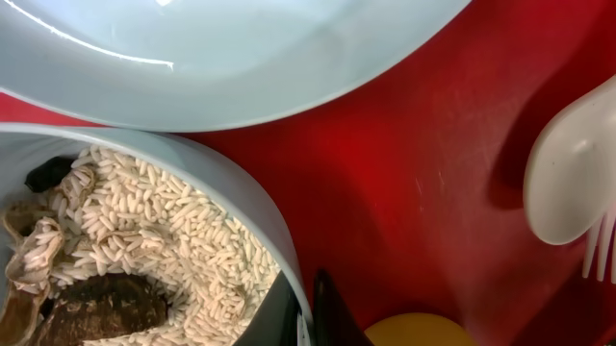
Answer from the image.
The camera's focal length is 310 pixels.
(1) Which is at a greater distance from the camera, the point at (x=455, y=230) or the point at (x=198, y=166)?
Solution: the point at (x=455, y=230)
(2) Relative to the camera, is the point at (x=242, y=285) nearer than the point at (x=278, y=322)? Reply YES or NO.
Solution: NO
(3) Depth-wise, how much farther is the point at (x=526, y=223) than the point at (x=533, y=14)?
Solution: 2.7 cm
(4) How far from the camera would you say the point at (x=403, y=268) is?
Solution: 12.5 cm
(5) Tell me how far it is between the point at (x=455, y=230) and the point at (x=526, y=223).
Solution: 2.7 cm
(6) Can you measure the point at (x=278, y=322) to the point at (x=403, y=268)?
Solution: 7.7 cm
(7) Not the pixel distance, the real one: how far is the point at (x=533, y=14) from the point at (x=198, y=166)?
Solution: 10.5 cm
